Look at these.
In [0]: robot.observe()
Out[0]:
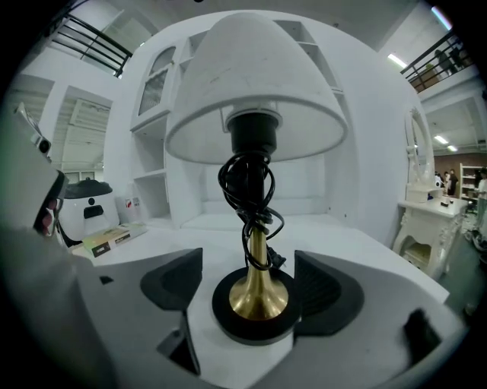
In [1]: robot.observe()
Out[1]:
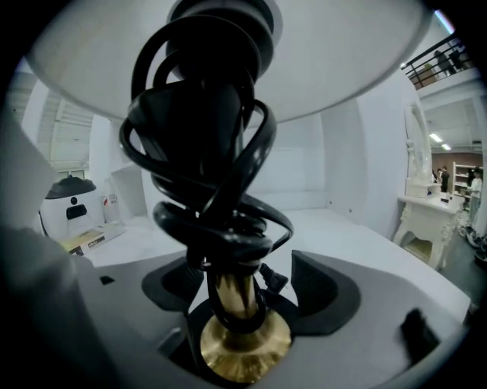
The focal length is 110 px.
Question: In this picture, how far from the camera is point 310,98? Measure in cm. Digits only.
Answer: 38.7

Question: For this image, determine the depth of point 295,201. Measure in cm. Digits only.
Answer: 50.6

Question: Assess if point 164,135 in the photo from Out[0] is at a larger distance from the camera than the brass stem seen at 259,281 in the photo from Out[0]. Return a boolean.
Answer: true

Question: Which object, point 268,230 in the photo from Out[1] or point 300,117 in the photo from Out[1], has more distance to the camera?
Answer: point 300,117 in the photo from Out[1]

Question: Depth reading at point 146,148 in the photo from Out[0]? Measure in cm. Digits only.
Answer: 52.0

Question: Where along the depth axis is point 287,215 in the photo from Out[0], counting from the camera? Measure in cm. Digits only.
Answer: 54.9

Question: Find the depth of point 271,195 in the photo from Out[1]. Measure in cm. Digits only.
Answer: 51.7

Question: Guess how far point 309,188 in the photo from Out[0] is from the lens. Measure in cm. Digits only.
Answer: 56.3

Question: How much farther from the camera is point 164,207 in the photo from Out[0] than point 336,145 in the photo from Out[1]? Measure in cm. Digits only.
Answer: 28.4

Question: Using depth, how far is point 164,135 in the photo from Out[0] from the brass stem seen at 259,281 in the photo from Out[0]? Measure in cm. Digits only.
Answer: 79.0

